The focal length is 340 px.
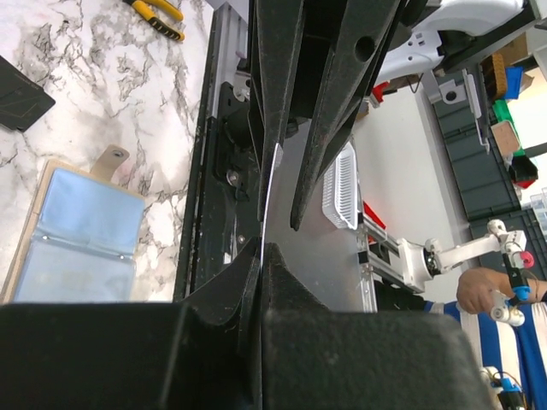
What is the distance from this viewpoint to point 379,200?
2.60 meters

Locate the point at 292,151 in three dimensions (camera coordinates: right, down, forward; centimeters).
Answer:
(3.7, -12.5, 72.7)

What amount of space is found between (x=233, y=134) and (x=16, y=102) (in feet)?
0.95

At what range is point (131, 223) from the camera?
365 millimetres

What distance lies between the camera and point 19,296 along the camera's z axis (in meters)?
0.27

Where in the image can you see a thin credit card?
[268, 193]

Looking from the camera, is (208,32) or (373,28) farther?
(208,32)

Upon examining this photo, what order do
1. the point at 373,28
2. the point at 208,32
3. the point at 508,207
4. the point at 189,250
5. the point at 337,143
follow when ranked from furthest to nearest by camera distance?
the point at 508,207, the point at 208,32, the point at 189,250, the point at 337,143, the point at 373,28

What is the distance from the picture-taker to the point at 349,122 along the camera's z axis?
0.631ft

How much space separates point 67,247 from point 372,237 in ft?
2.69

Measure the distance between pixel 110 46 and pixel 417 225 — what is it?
91.00 inches

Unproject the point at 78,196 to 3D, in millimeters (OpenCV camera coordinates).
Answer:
(-190, -12, 320)

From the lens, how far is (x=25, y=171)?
11.78 inches

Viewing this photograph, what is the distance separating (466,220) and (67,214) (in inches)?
92.71

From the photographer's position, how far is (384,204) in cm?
255.9

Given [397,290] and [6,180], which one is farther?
[397,290]

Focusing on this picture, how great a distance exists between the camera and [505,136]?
2182 mm

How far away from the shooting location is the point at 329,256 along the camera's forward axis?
72.8cm
